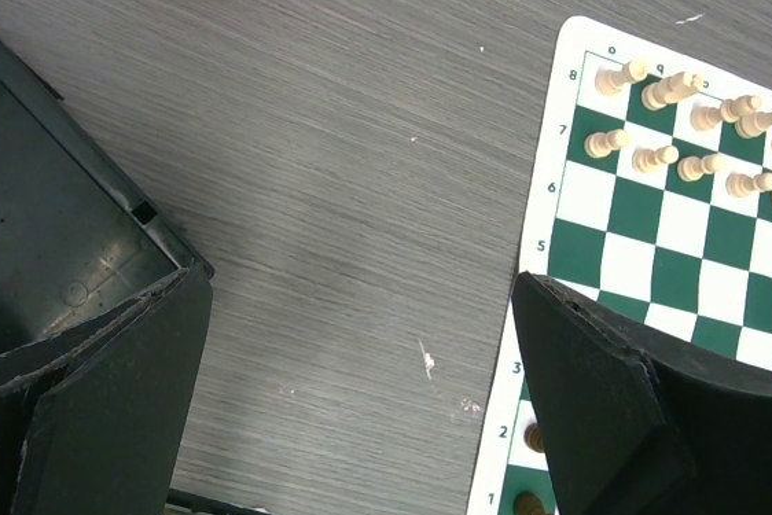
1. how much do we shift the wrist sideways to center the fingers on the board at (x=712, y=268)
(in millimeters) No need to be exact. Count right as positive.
+224
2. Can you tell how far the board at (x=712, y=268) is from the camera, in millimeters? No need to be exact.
349
